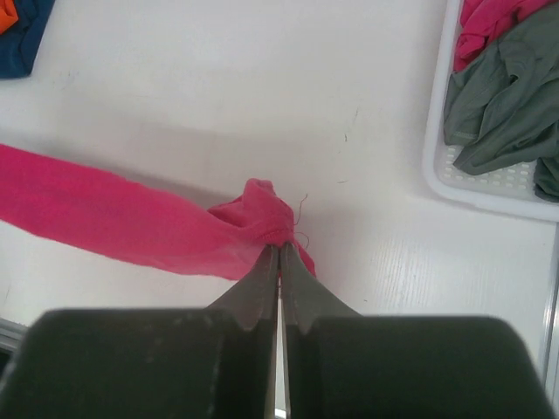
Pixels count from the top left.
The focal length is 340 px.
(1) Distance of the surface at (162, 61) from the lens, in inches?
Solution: 23.9
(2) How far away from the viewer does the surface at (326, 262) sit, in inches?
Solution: 19.7
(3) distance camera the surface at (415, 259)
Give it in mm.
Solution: 476
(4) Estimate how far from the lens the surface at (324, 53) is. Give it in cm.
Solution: 54.1
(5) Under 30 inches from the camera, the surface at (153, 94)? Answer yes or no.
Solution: yes
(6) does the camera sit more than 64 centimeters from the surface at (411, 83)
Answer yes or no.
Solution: no
